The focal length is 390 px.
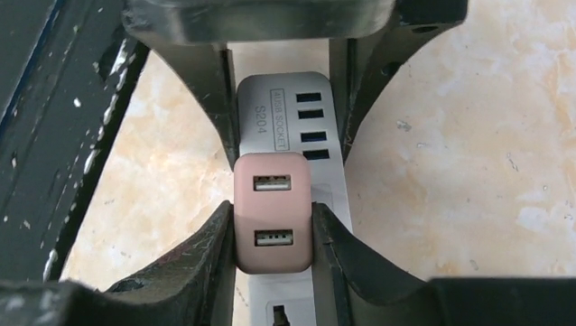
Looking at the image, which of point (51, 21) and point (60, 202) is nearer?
point (60, 202)

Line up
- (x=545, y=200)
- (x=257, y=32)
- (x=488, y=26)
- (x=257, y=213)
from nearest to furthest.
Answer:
1. (x=257, y=32)
2. (x=257, y=213)
3. (x=545, y=200)
4. (x=488, y=26)

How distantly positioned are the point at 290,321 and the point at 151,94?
0.160 meters

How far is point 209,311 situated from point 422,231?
0.533ft

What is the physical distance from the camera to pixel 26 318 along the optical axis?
3.2cm

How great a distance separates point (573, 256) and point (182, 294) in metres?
0.224

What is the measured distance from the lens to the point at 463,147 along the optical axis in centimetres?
22.3

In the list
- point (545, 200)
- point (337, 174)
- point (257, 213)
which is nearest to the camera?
point (257, 213)

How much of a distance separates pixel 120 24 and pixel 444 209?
230 mm

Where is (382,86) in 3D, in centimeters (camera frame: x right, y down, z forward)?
(3.9, -3.1, 15.9)

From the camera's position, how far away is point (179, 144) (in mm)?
235

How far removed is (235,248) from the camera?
125mm

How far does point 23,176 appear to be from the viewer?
235 millimetres

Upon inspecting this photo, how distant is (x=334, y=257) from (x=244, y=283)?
135mm

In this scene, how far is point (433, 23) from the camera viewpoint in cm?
11.2

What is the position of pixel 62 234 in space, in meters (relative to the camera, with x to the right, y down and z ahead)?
(-0.132, 0.042, 0.227)

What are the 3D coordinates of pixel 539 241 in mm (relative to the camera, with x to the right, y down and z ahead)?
(137, 43, 211)

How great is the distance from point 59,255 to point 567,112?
0.306 metres

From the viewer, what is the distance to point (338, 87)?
0.601 ft

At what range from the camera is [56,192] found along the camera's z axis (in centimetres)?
23.2

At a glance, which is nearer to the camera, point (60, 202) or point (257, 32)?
point (257, 32)

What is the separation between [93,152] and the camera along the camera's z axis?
0.236 m

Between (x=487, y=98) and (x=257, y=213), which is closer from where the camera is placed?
(x=257, y=213)
